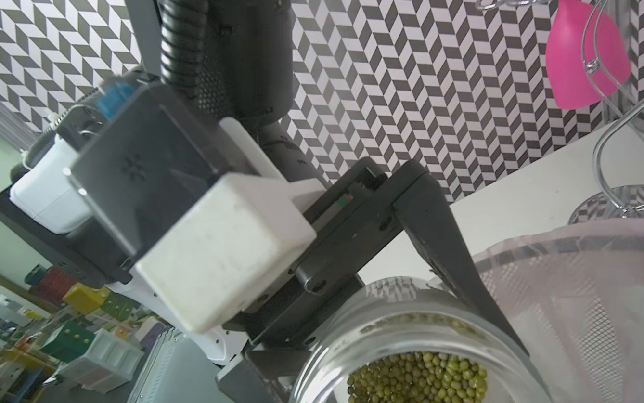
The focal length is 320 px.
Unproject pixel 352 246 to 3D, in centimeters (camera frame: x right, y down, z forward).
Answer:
(1.4, 1.9, 13.7)

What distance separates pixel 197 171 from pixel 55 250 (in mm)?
307

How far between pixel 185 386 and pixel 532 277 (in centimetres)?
76.0

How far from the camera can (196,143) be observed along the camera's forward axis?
0.226ft

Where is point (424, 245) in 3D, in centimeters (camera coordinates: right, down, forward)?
(4.2, 1.7, 12.7)

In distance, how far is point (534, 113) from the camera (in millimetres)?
650

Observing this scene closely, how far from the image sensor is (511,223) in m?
0.559

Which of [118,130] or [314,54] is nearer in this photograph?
[118,130]

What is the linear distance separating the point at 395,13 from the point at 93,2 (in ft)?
1.563

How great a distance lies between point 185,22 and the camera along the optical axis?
8.0cm

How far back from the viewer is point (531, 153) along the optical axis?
0.690m

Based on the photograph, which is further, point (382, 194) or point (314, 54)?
point (314, 54)

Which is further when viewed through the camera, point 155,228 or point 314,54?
point 314,54

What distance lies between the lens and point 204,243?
0.216 ft

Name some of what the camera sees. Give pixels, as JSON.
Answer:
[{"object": "wire rack", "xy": [635, 204]}, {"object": "tilted jar", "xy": [404, 333]}]

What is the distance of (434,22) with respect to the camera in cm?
57.4

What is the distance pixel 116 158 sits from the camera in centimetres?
7.0

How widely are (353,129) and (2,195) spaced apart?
51.7 centimetres
